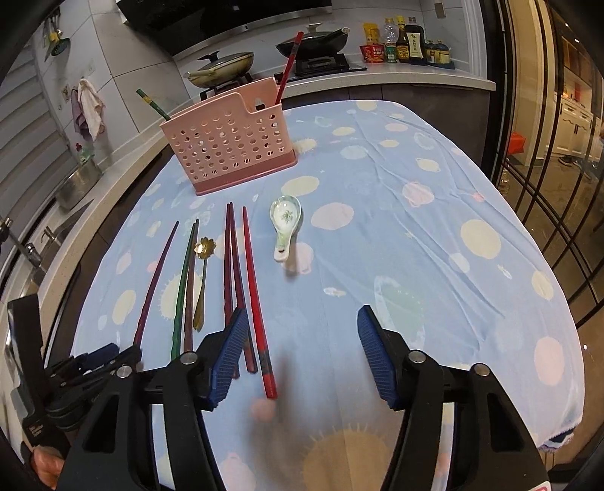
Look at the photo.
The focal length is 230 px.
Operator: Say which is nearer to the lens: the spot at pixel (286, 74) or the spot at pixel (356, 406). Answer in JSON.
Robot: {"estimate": "spot at pixel (356, 406)"}
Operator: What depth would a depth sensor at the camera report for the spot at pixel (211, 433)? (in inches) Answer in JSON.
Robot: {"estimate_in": 5.3}
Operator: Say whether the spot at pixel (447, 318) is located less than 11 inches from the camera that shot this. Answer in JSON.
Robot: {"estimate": true}
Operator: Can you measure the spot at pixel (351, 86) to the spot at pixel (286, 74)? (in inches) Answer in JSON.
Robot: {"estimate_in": 20.3}
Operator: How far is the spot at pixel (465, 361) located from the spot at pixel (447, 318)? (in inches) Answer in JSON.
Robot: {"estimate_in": 1.6}
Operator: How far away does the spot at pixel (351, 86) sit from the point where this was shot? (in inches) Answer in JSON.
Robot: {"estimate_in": 24.5}
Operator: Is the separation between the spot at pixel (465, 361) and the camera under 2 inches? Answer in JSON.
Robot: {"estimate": false}
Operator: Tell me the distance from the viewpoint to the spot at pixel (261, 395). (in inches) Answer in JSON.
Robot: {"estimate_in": 6.0}
